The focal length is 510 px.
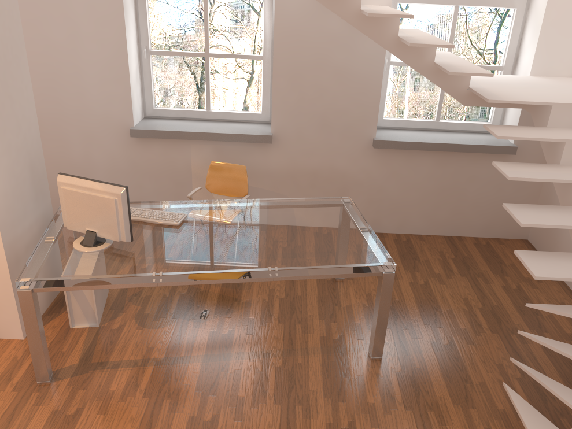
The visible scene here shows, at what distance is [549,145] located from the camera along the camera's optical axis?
3.61 meters

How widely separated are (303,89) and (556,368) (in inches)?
119

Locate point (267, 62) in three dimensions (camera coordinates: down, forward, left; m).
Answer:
(-1.46, 4.91, 0.18)

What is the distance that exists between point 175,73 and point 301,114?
2661 millimetres

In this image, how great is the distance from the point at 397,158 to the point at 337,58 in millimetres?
1107

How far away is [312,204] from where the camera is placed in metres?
4.00

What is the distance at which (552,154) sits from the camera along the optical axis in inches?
140

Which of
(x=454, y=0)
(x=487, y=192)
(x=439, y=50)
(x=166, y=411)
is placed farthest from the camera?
(x=439, y=50)

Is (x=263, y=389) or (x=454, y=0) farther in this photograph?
(x=454, y=0)

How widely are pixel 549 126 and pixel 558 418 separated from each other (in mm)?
1953

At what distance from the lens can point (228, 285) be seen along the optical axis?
14.0ft

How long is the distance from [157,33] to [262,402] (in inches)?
199

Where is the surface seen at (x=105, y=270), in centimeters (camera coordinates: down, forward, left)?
(33, 301, 106)

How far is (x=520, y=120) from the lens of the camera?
15.6 feet

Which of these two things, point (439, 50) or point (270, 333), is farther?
point (439, 50)

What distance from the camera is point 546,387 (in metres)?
2.83

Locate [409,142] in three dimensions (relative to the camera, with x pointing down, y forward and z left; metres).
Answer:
(-0.67, 4.79, -1.15)

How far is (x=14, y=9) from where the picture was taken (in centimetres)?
325

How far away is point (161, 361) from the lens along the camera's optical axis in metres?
3.41

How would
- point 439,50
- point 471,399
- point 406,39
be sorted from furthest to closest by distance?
1. point 439,50
2. point 406,39
3. point 471,399

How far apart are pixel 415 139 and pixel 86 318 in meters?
3.25

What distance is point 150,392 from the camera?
10.4ft

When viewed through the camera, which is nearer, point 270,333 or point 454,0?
point 270,333
